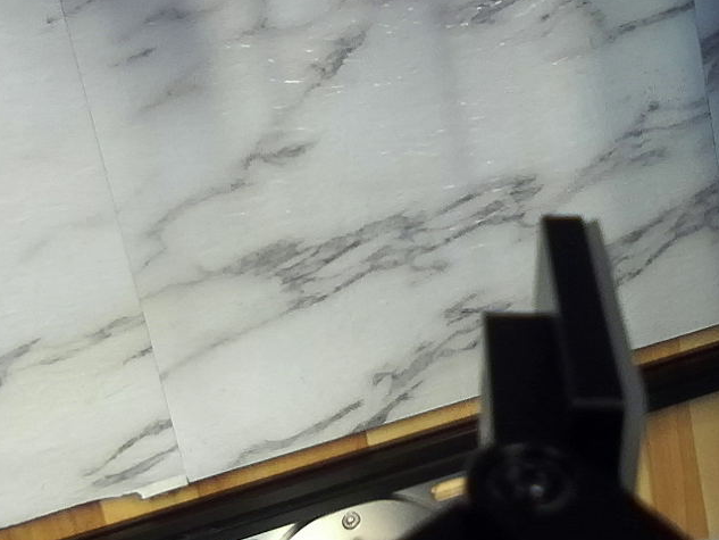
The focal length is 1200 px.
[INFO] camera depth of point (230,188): 567 millimeters
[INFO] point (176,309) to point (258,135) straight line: 91 millimeters
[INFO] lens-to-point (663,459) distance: 656 millimeters
